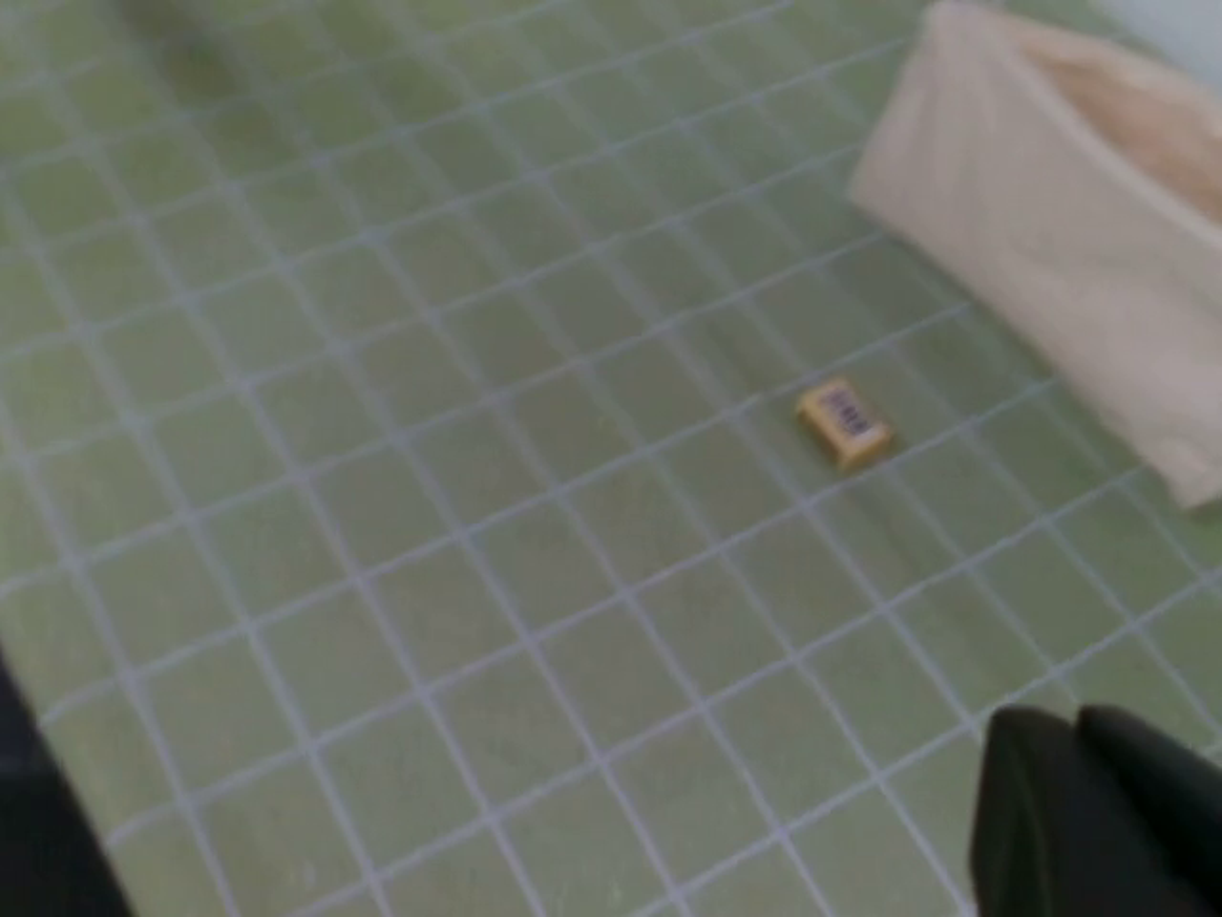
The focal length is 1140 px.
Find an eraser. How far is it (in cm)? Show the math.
Position in the image: (844, 423)
Edge pixels: (813, 387), (872, 455)
Apparent size = √((872 − 813)² + (455 − 387)²) = 90 px
Real size ≈ 3.5 cm
Depth = focal length × real size ÷ apparent size = 1140 × 3.5 ÷ 90 = 44.3 cm
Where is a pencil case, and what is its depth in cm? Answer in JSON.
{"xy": [1070, 230], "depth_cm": 41.8}
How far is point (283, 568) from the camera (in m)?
0.393
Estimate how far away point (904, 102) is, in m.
0.468
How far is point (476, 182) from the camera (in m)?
0.489
